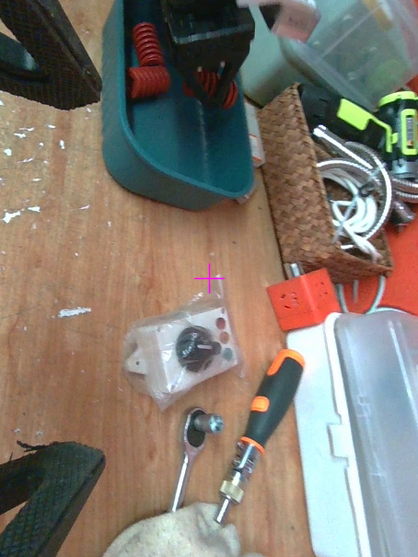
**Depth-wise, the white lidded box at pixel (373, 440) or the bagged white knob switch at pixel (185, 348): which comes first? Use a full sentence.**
When the white lidded box at pixel (373, 440) and the bagged white knob switch at pixel (185, 348) are compared by distance to the camera, the closer is the bagged white knob switch.

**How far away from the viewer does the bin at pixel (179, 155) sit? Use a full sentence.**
The bin at pixel (179, 155) is at a depth of 41.6 centimeters.

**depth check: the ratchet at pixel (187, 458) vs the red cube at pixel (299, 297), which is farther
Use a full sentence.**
Of the ratchet at pixel (187, 458) and the red cube at pixel (299, 297), the one with the larger depth is the red cube.

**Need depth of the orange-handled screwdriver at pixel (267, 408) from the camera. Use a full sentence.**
Seen from the camera, the orange-handled screwdriver at pixel (267, 408) lies at a depth of 36.6 centimeters.

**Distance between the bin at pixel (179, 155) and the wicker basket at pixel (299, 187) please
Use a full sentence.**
The straight-line distance between the bin at pixel (179, 155) and the wicker basket at pixel (299, 187) is 16.1 centimeters.

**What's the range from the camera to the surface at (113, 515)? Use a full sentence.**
Looking through the camera, the surface at (113, 515) is about 26.9 centimeters away.

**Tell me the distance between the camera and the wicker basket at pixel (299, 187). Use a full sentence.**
The estimated depth of the wicker basket at pixel (299, 187) from the camera is 46.3 centimeters.

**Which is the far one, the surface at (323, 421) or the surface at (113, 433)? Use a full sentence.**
Comparing the surface at (113, 433) and the surface at (323, 421), the more distant object is the surface at (323, 421).

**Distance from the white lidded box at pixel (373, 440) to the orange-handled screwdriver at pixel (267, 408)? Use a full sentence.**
From the orange-handled screwdriver at pixel (267, 408) to the white lidded box at pixel (373, 440) it is 10.8 centimeters.

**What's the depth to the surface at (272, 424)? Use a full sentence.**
The surface at (272, 424) is at a depth of 36.1 centimeters.

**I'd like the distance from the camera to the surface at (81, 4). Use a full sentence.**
The z-distance from the camera to the surface at (81, 4) is 38.4 centimeters.

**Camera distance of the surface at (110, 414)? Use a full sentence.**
Seen from the camera, the surface at (110, 414) lies at a depth of 28.7 centimeters.

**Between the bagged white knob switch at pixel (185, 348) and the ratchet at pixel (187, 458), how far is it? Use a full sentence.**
The distance of the ratchet at pixel (187, 458) from the bagged white knob switch at pixel (185, 348) is about 10.0 centimeters.

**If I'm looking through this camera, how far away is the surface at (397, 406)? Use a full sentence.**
The surface at (397, 406) lies at roughly 34.6 centimeters from the camera.

